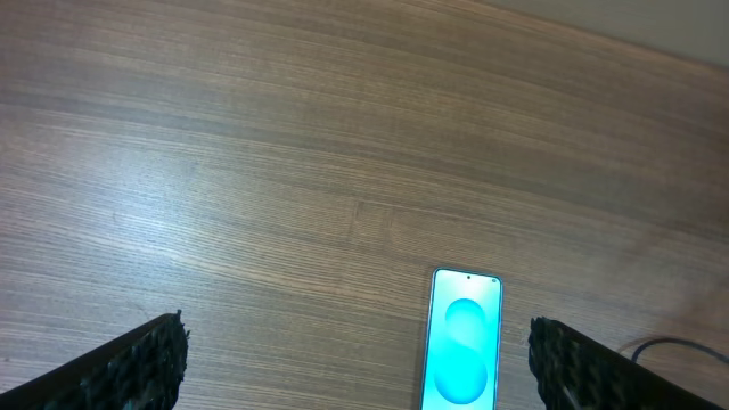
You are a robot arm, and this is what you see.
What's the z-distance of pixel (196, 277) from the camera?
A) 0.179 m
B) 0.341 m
B) 0.341 m
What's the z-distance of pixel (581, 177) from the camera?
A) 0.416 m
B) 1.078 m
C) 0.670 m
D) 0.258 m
A) 0.416 m
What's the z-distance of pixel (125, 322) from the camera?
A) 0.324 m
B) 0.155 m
A) 0.324 m
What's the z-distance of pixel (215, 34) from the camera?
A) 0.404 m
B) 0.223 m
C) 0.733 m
A) 0.404 m
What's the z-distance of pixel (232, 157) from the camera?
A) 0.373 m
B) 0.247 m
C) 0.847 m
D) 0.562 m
A) 0.373 m
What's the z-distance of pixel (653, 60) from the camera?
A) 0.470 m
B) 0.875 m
A) 0.470 m
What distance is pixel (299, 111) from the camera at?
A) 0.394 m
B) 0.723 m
A) 0.394 m
